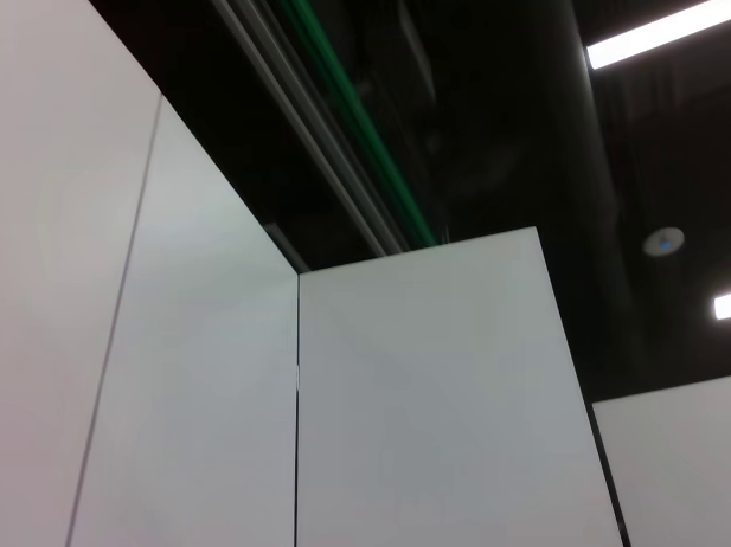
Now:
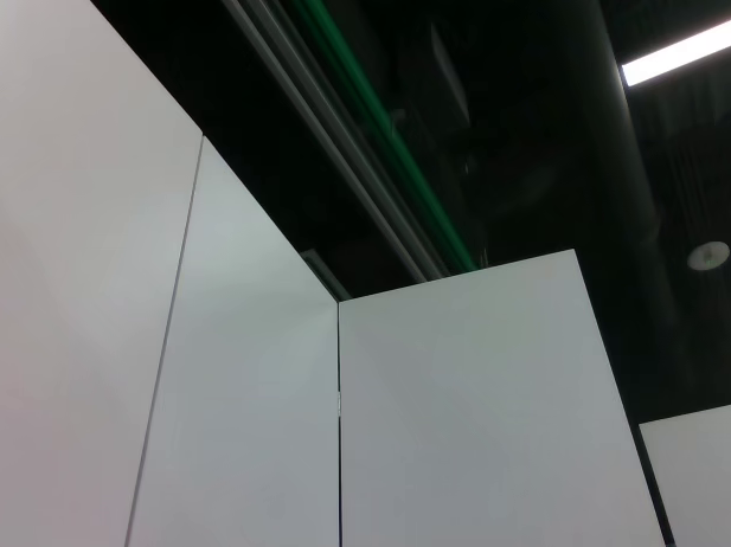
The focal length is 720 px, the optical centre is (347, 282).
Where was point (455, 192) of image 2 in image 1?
[419, 169]
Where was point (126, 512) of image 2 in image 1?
[71, 485]
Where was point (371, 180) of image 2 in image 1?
[335, 154]
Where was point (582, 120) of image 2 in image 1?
[546, 101]
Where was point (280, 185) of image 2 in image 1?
[242, 155]
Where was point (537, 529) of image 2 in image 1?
[491, 506]
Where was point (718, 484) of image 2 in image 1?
[667, 464]
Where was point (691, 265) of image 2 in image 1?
[646, 251]
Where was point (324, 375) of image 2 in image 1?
[282, 349]
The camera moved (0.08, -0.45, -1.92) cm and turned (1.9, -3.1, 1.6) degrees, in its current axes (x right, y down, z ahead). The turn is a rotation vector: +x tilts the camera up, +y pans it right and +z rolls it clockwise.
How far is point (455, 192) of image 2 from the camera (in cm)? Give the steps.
Match in image 1: (419, 169)
Lens distortion: small
Corrected for the turn = (419, 169) rotated by (-1.9, 3.1, -1.6) degrees = (455, 190)
Parallax in y = 190 - 192 = -2 px, too small to triangulate
Depth ≈ 321.2 cm
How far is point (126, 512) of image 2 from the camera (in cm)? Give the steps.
Match in image 1: (71, 485)
Lens distortion: small
Corrected for the turn = (71, 485) rotated by (-1.9, 3.1, -1.6) degrees = (118, 514)
Parallax in x = 118 - 126 = -8 px, too small to triangulate
Depth ≈ 56.9 cm
